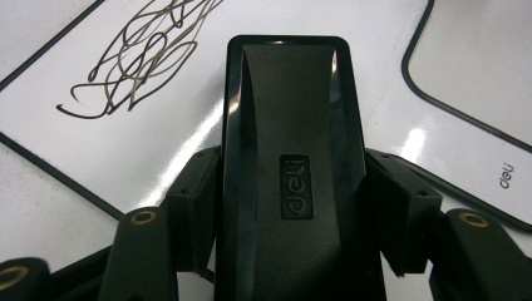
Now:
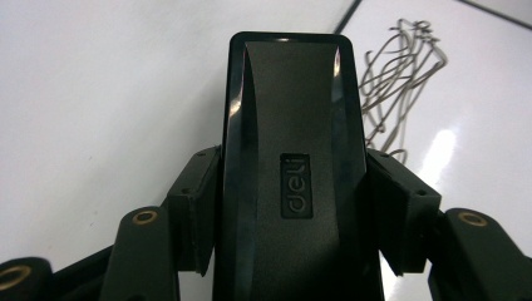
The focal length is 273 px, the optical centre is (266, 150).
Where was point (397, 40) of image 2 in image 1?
out of view
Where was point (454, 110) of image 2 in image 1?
[259, 14]
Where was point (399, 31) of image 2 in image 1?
out of view
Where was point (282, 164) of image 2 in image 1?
moved
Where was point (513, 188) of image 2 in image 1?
hidden
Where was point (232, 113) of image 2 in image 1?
moved
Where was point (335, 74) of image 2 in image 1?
moved
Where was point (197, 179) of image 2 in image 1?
on the gripper
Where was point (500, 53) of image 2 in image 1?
out of view
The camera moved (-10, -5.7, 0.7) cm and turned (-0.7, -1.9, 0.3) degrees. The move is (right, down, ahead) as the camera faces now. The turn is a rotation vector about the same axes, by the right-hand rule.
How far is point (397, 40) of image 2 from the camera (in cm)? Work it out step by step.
Match in image 1: out of view, so can't triangulate
Depth by eye ≈ 16.0 cm
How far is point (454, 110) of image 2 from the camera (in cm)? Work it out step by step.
Match in image 1: (259, 14)
Lens distortion: small
Without the rotation = (259, 14) rotated by (0.7, 1.9, -0.3) degrees = (267, 10)
Parallax in x = 267 - 454 = -187 px
Pixels from centre = 267 - 266 = 1 px
Depth = (focal length * move right - pixels from centre * move ahead) / parallax = (273 * (-10) - 1 * 0.7) / (-187) = (-2730 - 0.7) / (-187) = -2730.7 / (-187) = 14.6 cm
